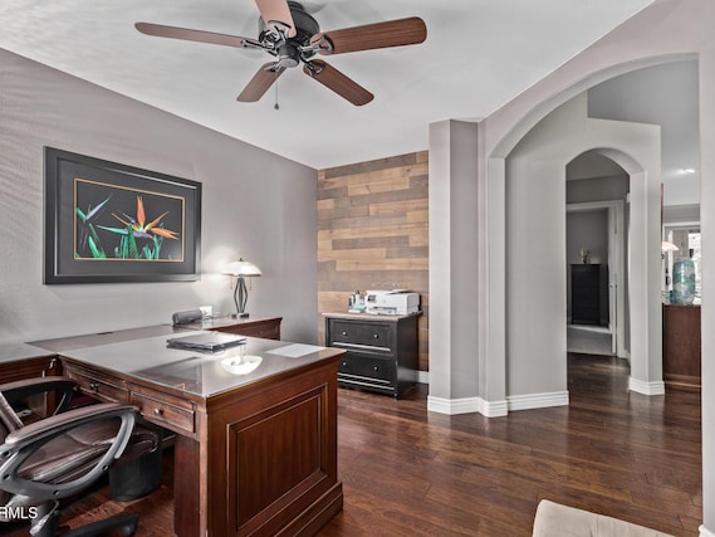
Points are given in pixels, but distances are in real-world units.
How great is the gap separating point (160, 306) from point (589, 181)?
6146 mm

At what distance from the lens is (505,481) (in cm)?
229

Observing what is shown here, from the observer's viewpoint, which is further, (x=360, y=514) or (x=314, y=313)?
(x=314, y=313)

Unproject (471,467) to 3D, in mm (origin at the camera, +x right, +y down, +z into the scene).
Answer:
(731, 1272, 2452)

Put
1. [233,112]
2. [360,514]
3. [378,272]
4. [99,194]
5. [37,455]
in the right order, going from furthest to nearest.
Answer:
1. [378,272]
2. [233,112]
3. [99,194]
4. [360,514]
5. [37,455]

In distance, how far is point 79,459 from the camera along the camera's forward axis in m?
1.44

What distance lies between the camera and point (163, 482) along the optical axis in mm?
2264

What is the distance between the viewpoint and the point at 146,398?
5.13 ft

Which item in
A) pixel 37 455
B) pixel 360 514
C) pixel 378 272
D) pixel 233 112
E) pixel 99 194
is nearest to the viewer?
pixel 37 455

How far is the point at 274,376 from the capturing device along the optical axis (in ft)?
5.22

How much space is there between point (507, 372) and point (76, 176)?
3744 millimetres

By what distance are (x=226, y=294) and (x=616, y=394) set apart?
13.1 feet

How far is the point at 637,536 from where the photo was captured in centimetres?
120

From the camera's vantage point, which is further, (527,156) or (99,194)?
(527,156)

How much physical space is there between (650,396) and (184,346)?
4.26 m

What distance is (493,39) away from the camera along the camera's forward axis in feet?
7.32

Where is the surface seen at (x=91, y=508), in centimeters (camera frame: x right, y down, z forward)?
(-142, 128, 201)

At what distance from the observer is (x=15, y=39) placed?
7.04 feet

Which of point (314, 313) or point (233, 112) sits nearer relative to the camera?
point (233, 112)

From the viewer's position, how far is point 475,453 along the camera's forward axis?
8.67 feet

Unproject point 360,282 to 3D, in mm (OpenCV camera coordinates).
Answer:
(28, 169, 4689)

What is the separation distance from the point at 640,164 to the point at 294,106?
11.4 feet

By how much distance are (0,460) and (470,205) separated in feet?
11.0
